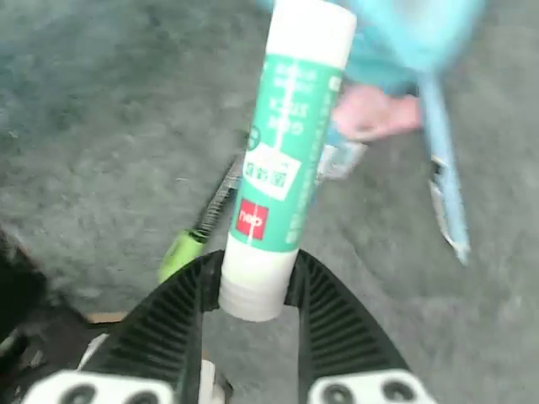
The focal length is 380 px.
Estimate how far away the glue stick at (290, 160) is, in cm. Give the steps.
Real size ≈ 2.1 cm
Edges: (246, 152), (317, 166)
Apparent size = √((317 - 246)² + (166 - 152)²) = 72 px
Depth = focal length × real size / apparent size = 380 × 2.1 / 72 = 11.1 cm
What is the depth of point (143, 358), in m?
0.083
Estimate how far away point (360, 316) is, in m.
0.098
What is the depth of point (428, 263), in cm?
25.6
